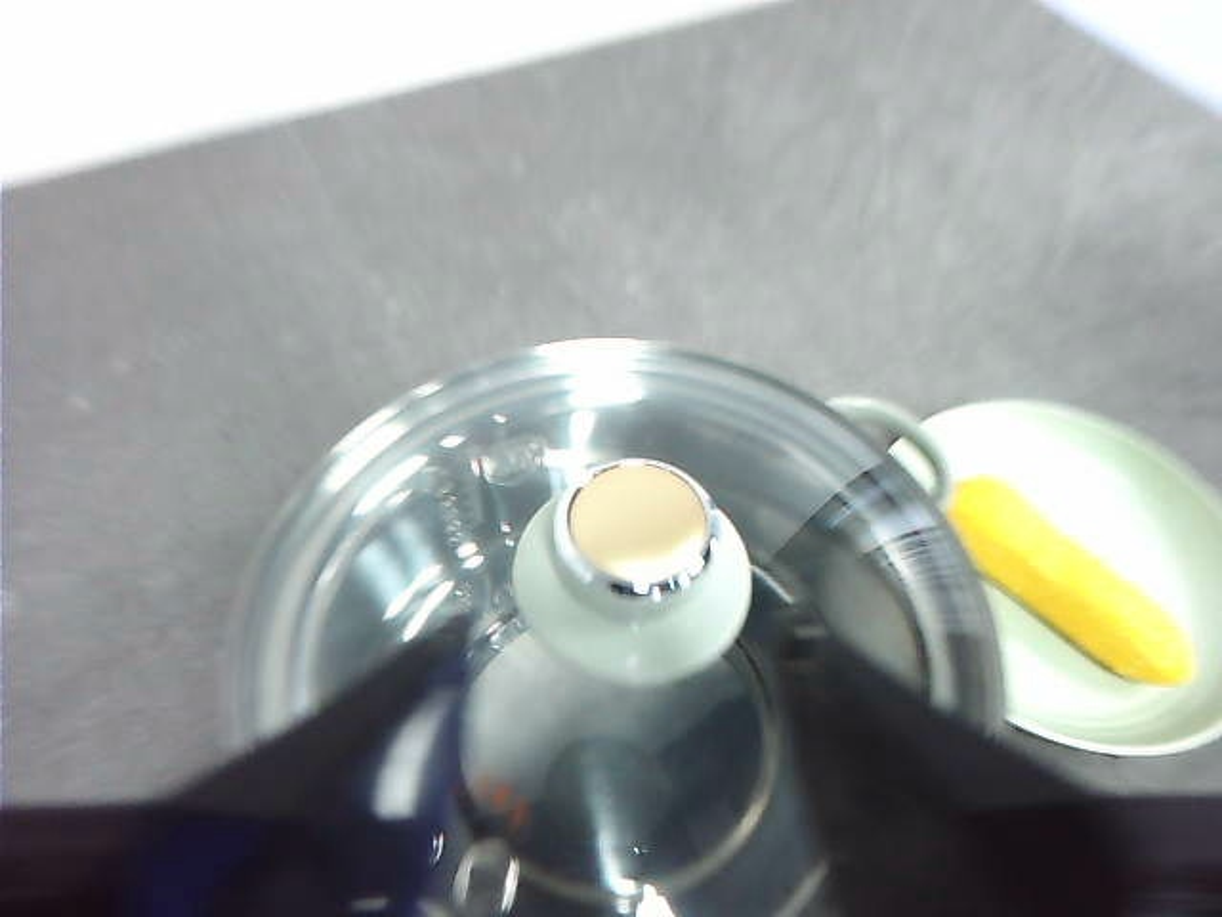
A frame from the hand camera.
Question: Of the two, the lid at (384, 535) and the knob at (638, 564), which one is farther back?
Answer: The lid.

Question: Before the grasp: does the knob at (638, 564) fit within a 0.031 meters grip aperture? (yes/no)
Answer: No.

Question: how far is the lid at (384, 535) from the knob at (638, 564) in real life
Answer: 0.130 meters.

